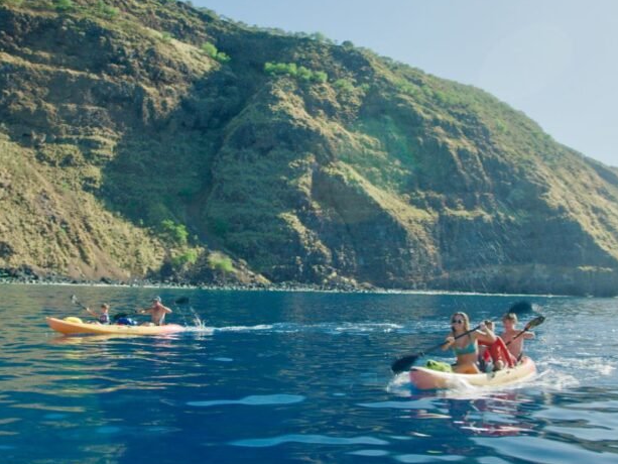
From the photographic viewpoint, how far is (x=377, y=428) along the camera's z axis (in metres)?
11.0

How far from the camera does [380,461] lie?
897 cm

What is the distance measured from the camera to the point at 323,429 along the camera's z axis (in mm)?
10733

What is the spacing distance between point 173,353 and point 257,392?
23.4 ft

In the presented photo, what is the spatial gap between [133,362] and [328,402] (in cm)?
719

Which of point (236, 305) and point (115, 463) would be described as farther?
point (236, 305)

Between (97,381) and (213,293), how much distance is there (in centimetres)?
5579

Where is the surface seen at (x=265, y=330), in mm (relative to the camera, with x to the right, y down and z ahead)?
(-2005, 4499, 28882)

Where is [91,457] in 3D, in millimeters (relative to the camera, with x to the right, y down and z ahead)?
(-3015, 3118, 8607)

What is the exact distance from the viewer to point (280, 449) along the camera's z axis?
370 inches

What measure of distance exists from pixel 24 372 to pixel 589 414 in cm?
1268

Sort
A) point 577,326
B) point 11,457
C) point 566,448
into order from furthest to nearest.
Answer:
point 577,326, point 566,448, point 11,457

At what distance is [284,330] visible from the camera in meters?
29.3

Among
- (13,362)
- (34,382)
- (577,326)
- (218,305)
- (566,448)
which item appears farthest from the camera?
(218,305)

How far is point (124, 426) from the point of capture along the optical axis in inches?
407

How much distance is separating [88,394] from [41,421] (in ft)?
7.82

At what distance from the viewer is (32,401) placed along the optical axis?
1179 cm

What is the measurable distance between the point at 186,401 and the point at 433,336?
60.0ft

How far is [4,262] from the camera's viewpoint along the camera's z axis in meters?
72.6

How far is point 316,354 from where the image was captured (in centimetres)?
2123

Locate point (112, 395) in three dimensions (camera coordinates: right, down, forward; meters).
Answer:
(-4.04, 3.36, 12.78)

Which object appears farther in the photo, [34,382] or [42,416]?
[34,382]
